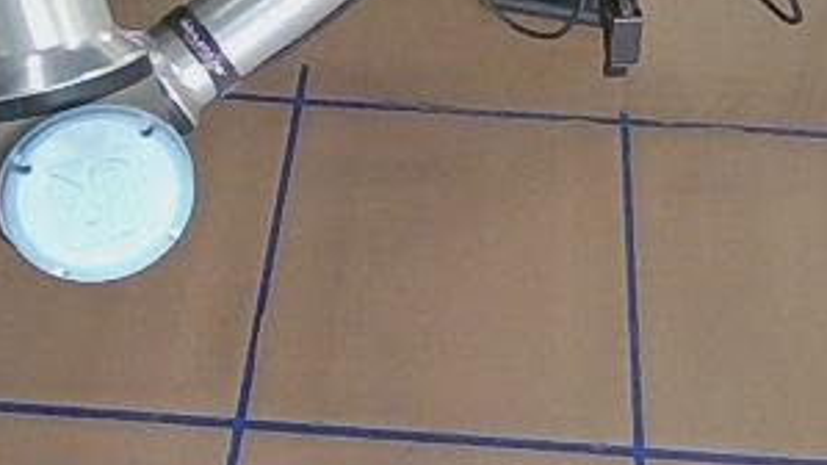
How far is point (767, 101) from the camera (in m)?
1.258
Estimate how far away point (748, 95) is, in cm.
126.2
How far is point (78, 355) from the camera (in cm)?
106.4
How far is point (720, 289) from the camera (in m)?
1.110
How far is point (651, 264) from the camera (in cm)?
112.6
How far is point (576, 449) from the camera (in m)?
1.007
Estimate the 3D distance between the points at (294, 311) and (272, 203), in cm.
13.9
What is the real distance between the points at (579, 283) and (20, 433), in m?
0.593
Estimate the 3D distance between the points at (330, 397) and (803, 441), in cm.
47.4
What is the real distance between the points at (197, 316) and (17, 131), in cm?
51.3
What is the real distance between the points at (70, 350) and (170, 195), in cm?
51.3
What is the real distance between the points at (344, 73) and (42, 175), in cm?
69.6
